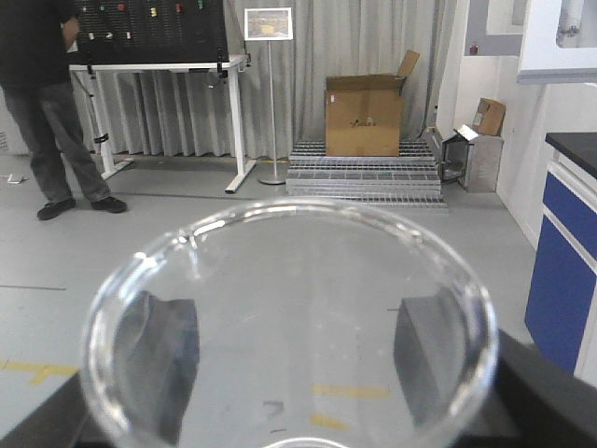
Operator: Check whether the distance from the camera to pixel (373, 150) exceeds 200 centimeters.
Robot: Yes
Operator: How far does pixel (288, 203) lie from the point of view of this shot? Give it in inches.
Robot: 4.6 inches
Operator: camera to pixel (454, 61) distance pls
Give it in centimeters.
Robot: 335.7 centimeters
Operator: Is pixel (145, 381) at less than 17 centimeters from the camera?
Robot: Yes
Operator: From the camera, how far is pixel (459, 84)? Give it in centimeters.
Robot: 333.3 centimeters
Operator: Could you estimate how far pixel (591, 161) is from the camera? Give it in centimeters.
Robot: 119.0 centimeters
